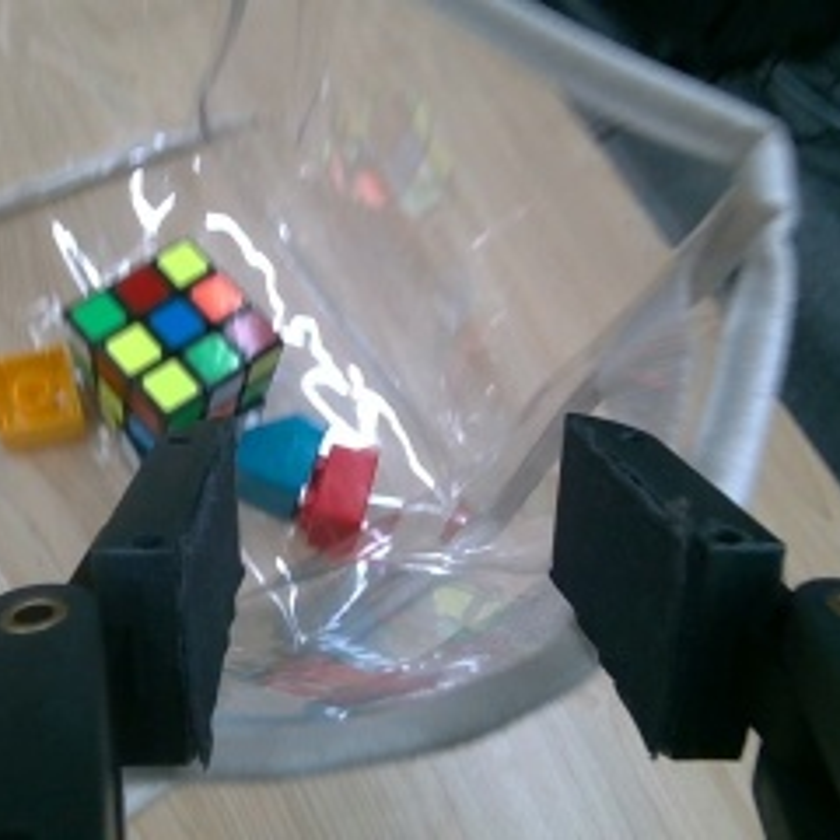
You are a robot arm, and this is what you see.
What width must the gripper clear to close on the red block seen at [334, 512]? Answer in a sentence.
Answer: The width of the red block seen at [334, 512] is 2.1 cm.
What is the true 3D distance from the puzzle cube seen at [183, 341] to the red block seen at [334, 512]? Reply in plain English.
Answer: Straight-line distance, the puzzle cube seen at [183, 341] to the red block seen at [334, 512]: 8.1 cm.
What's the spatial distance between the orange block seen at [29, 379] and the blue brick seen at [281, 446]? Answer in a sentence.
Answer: The distance from the orange block seen at [29, 379] to the blue brick seen at [281, 446] is 9.8 cm.
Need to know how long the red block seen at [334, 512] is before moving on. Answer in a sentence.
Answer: The longest visible dimension of the red block seen at [334, 512] is 4.0 cm.
